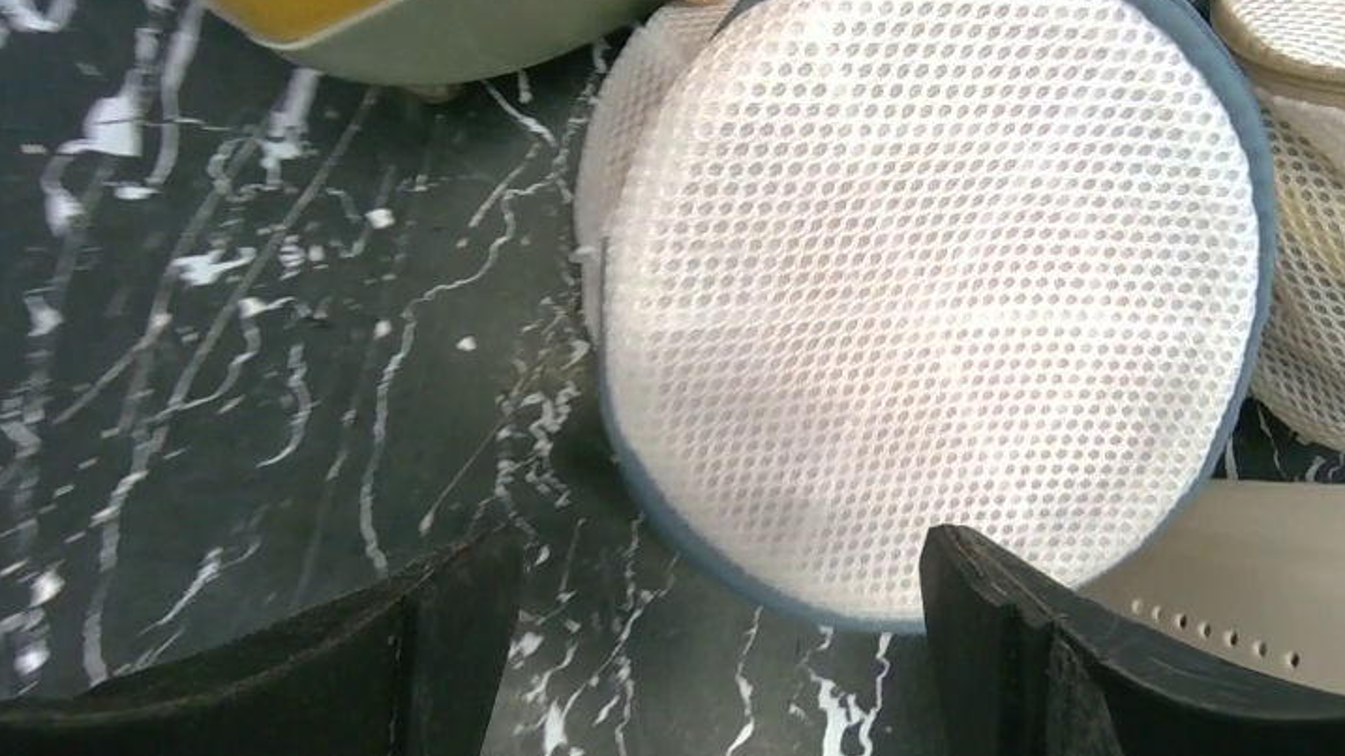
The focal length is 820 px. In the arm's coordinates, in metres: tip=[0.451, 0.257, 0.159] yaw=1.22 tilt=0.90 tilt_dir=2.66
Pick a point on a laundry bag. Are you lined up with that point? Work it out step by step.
Laundry bag: pixel (925, 222)
Spot straight below the gripper: (697, 523)
Error right in the picture ≈ 0.052 m
Error up in the picture ≈ 0.069 m
Picture right, in the arm's axes = (cos(yaw), sin(yaw)) = (cos(1.22), sin(1.22)) = (0.344, 0.939)
Picture up, in the arm's axes = (-sin(yaw), cos(yaw)) = (-0.939, 0.344)
Move = error right × picture right + error up × picture up = 0.052 × (0.344, 0.939) + 0.069 × (-0.939, 0.344) = (-0.047, 0.073) m
Target = tip + move = (0.451, 0.257) + (-0.047, 0.073) = (0.404, 0.330) m
Length of the move = √((-0.047)² + 0.073²) = 0.087 m
Lined up (within 0.02 m)? 0.087 ≥ 0.02, so no
